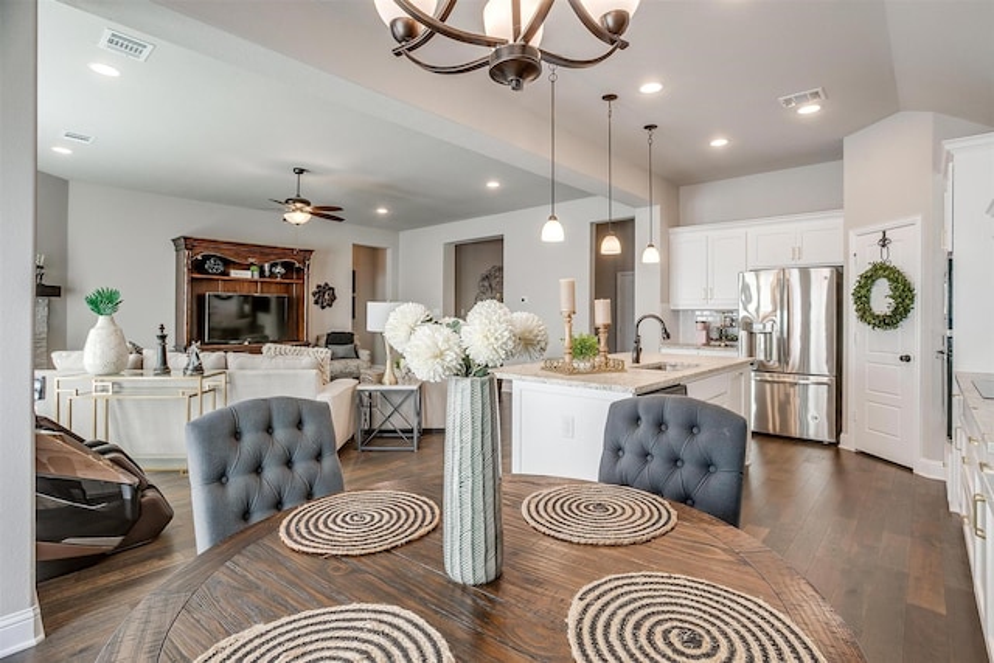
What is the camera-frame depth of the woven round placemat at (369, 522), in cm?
121.9
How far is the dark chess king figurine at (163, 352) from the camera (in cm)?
398.4
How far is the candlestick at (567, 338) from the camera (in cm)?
305.5
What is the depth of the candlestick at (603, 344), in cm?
315.7
